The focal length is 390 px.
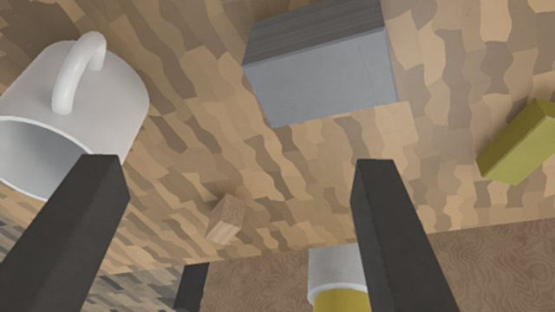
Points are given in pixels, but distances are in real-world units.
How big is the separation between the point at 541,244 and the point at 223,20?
0.604 meters

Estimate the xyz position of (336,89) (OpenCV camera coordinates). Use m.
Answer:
(0.032, -0.036, 0.209)

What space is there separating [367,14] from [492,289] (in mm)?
544

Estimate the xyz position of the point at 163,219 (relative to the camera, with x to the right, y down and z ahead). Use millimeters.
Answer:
(-121, 68, 412)

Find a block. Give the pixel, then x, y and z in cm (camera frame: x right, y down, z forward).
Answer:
[320,61], at (2.2, -4.8, 19.8)

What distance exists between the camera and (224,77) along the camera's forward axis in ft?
0.887

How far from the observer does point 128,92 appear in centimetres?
26.2

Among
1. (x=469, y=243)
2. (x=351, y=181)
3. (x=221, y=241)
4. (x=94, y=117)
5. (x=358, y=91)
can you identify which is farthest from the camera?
(x=469, y=243)

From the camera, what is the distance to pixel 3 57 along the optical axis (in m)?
0.275

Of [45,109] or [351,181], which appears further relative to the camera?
[351,181]

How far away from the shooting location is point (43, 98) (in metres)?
0.219

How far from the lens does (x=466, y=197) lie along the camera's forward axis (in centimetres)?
34.1

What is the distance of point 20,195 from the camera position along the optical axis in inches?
15.86

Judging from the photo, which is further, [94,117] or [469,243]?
[469,243]

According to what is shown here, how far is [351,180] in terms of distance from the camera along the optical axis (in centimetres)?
33.8

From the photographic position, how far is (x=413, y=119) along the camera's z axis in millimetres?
282

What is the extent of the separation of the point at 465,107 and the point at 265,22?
0.495 ft

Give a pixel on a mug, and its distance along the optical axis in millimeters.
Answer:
[87, 121], 226 millimeters

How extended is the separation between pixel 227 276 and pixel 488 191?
57.2 centimetres
